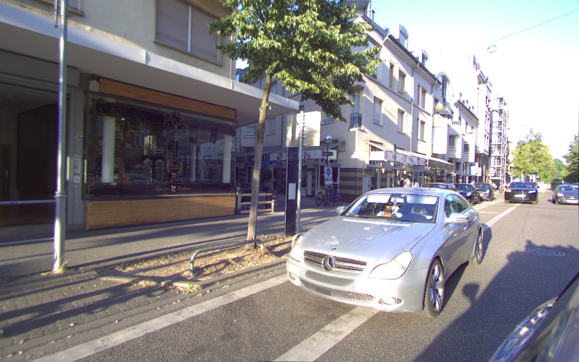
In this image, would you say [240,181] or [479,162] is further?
[479,162]

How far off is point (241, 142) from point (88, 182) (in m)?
19.9

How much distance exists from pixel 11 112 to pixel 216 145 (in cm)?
2677

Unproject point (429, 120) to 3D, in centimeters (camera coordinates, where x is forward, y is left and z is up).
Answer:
(2696, -1297, 498)

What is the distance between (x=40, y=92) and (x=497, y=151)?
66.2 metres

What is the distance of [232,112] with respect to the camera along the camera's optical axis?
34.1 ft

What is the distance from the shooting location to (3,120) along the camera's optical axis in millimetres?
10171

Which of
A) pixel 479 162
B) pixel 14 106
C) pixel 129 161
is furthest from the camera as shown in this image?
pixel 479 162

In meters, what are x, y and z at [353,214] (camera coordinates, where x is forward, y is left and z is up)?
(4.92, -1.12, -0.58)

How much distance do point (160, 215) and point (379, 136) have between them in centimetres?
1494

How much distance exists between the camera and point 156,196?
8421 mm

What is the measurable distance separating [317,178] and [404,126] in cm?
785

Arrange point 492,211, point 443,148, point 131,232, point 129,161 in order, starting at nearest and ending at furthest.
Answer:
point 131,232 → point 492,211 → point 129,161 → point 443,148

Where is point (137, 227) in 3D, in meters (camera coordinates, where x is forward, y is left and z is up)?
(7.83, 3.88, -1.25)

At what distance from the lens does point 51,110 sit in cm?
876

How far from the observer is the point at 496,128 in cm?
5437

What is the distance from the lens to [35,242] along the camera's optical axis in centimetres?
594

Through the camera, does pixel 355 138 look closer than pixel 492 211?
No

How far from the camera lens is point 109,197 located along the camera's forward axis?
7.47 metres

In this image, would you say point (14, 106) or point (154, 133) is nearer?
point (14, 106)

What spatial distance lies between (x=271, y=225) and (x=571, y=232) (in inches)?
342

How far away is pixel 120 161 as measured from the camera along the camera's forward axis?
16.7 metres

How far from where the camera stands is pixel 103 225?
7434 millimetres
